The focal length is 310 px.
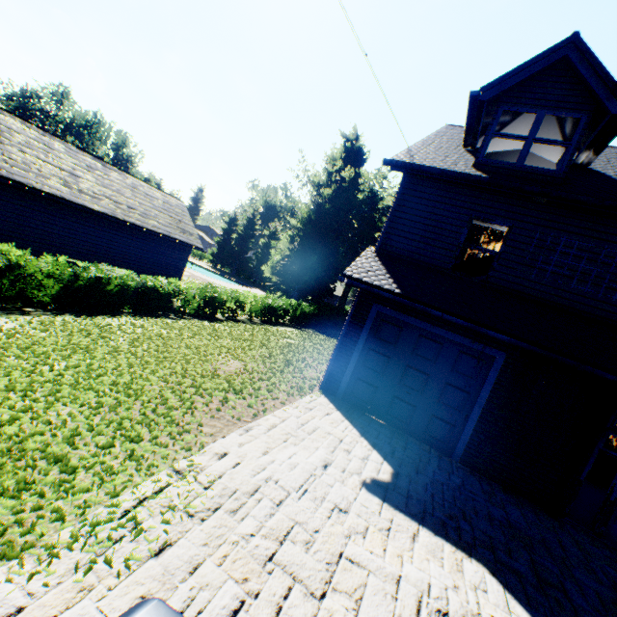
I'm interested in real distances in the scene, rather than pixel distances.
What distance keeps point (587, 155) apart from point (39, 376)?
13954 millimetres

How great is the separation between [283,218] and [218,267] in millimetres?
23265

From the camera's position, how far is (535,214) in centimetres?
755

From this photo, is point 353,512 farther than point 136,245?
No

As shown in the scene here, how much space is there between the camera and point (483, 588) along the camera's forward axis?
400 centimetres

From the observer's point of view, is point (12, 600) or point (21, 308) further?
point (21, 308)

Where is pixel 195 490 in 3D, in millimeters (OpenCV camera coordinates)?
(-1425, 2286, 3881)

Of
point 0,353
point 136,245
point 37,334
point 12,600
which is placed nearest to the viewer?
point 12,600

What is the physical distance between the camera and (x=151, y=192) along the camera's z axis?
679 inches

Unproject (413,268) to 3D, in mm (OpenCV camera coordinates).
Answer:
(2818, -1078, 8312)

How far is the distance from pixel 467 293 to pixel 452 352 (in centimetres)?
161

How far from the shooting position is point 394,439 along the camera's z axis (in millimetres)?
7738

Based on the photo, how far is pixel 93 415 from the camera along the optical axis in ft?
16.1

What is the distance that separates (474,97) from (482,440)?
28.4 ft

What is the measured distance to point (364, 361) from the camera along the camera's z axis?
893 centimetres

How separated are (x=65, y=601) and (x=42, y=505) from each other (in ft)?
3.31

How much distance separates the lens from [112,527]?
3.11m

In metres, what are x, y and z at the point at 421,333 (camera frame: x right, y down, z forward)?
(3.08, 0.67, 8.40)

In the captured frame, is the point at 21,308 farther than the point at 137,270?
No

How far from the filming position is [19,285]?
29.6ft

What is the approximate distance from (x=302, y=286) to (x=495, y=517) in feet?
115

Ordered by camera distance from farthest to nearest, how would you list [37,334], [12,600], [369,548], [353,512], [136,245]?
[136,245]
[37,334]
[353,512]
[369,548]
[12,600]

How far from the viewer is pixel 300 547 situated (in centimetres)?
362
